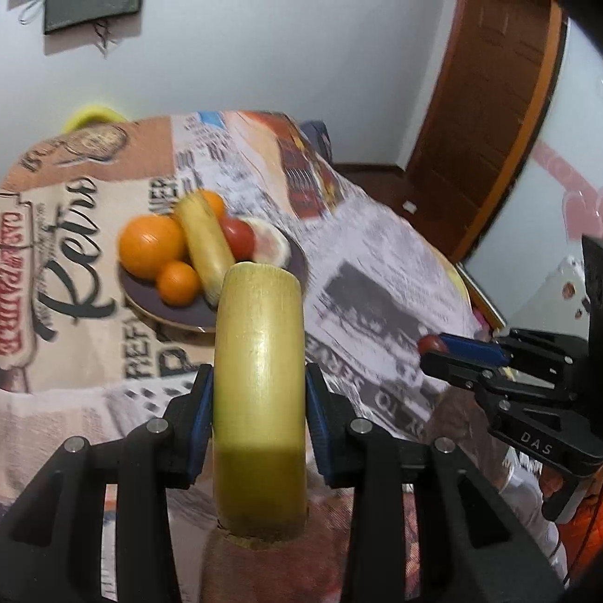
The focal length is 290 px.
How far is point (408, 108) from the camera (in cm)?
152.4
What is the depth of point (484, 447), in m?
0.19
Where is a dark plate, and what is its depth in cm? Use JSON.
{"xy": [196, 317], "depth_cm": 23.4}
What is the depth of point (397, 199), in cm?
172.8
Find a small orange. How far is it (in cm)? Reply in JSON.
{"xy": [179, 285], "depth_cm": 22.9}
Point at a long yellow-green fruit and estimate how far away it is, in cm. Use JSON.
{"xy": [259, 356], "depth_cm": 9.9}
